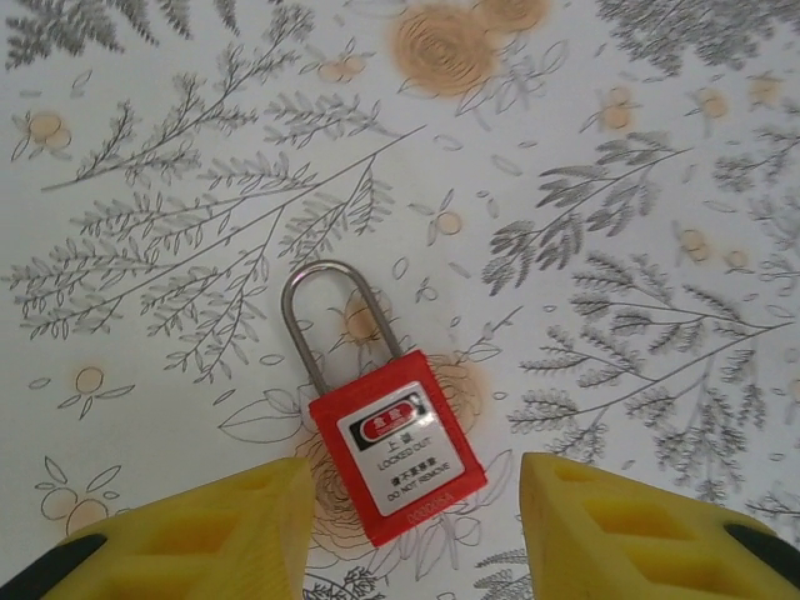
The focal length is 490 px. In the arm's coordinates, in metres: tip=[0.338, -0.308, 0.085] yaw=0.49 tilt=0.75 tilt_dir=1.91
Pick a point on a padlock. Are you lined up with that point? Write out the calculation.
Padlock: at (406, 463)
Where the gripper would land if lowered vertically: (390, 468)
Offset right in the image ~ 0.004 m
Offset up in the image ~ 0.001 m
Image right, in the arm's axes = (cos(yaw), sin(yaw)) = (cos(0.49), sin(0.49)) = (0.882, 0.471)
Image up, in the arm's axes = (-sin(yaw), cos(yaw)) = (-0.471, 0.882)
Move = offset right * image right + offset up * image up = 0.004 * (0.882, 0.471) + 0.001 * (-0.471, 0.882) = (0.003, 0.003) m
New position = tip + move = (0.338, -0.308) + (0.003, 0.003) = (0.341, -0.305) m
Length of the move = sqrt(0.003**2 + 0.003**2) = 0.004 m
Lined up (within 0.02 m)? 0.004 < 0.02, so yes
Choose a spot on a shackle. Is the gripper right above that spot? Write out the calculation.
Shackle: at (320, 265)
Where the gripper would land if lowered vertically: (390, 468)
Offset right in the image ~ -0.022 m
Offset up in the image ~ 0.064 m
Image right, in the arm's axes = (cos(yaw), sin(yaw)) = (cos(0.49), sin(0.49)) = (0.882, 0.471)
Image up, in the arm's axes = (-sin(yaw), cos(yaw)) = (-0.471, 0.882)
Move = offset right * image right + offset up * image up = -0.022 * (0.882, 0.471) + 0.064 * (-0.471, 0.882) = (-0.050, 0.046) m
New position = tip + move = (0.338, -0.308) + (-0.050, 0.046) = (0.288, -0.262) m
Length of the move = sqrt((-0.050)**2 + 0.046**2) = 0.068 m
Lined up (within 0.02 m)? 0.068 >= 0.02, so no
